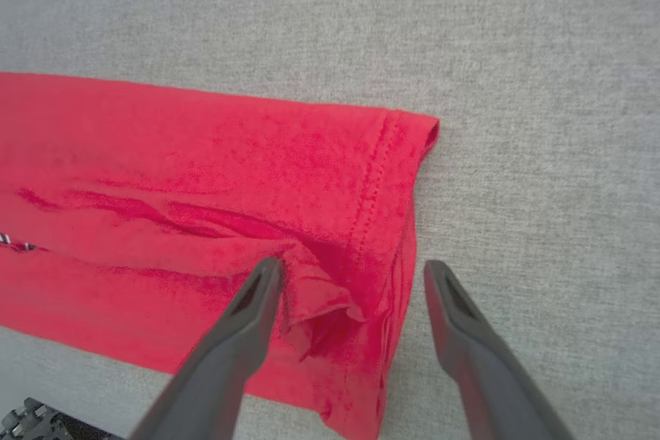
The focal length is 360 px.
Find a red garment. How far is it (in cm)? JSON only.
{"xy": [162, 184], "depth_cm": 15.8}
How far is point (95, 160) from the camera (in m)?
0.169
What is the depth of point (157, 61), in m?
0.180
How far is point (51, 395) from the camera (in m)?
0.220
